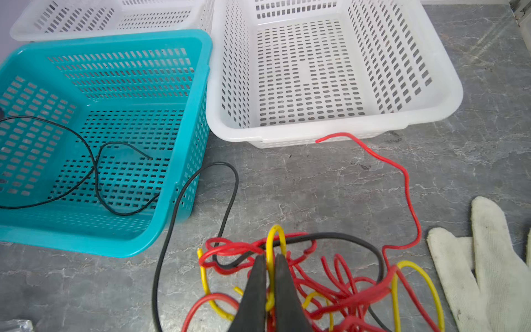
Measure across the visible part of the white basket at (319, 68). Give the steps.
Real span ≈ 26.4 cm
Opposite edges: (210, 74), (456, 74)
Span in the image = 456 − 210 = 246 px
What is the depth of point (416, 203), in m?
0.247
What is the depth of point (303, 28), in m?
0.382
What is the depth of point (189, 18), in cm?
27.6
